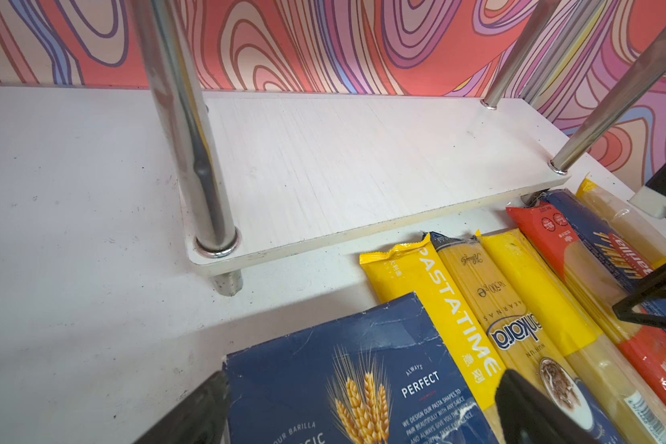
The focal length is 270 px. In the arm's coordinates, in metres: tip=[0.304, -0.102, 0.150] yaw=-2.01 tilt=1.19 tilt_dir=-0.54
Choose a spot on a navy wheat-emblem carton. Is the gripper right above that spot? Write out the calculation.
Navy wheat-emblem carton: pixel (352, 401)
Where the gripper would land: (328, 425)
Offset right in the picture ≈ 0.013 m
Offset up in the picture ≈ 0.012 m
Picture right, in the arm's axes = (cos(yaw), sin(yaw)) = (cos(-2.01), sin(-2.01)) = (-0.425, -0.905)
Picture up, in the arm's axes = (-sin(yaw), cos(yaw)) = (0.905, -0.425)
Move = offset right × picture right + offset up × picture up = 0.013 × (-0.425, -0.905) + 0.012 × (0.905, -0.425) = (0.005, -0.017) m
New position = tip + move = (0.304, -0.102) + (0.005, -0.017) = (0.309, -0.119) m
Distance to move = √(0.005² + (-0.017)²) = 0.018 m
Lined up (within 0.02 m)? 0.018 < 0.02, so yes
